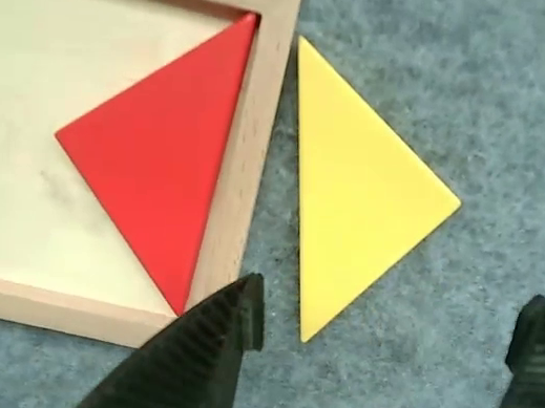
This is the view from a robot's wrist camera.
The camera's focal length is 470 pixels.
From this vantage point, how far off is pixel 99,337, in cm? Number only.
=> 16.3
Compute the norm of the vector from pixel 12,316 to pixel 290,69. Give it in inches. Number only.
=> 4.8
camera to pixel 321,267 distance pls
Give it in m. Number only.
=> 0.151
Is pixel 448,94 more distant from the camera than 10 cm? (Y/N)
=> Y
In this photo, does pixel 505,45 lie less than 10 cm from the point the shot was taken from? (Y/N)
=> N
